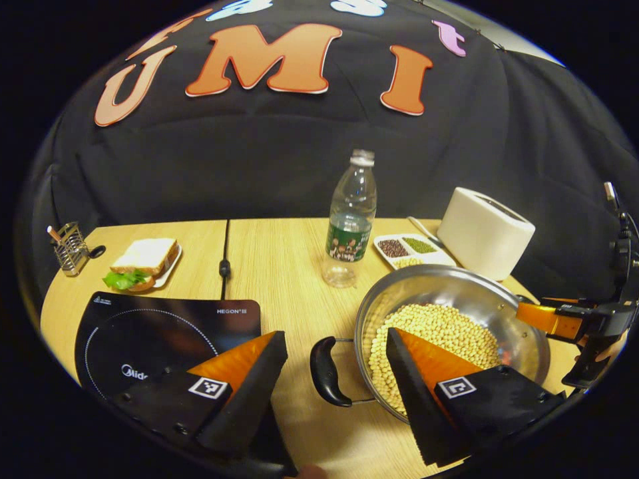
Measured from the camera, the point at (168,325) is 0.153 metres away.
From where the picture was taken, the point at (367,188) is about 0.217 metres away.
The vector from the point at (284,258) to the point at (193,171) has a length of 0.353 metres.
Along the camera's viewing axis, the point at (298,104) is 0.409 metres out.
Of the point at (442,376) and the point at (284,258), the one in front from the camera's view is the point at (442,376).
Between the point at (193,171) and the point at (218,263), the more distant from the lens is the point at (193,171).
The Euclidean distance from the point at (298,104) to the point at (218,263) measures 0.432 metres.
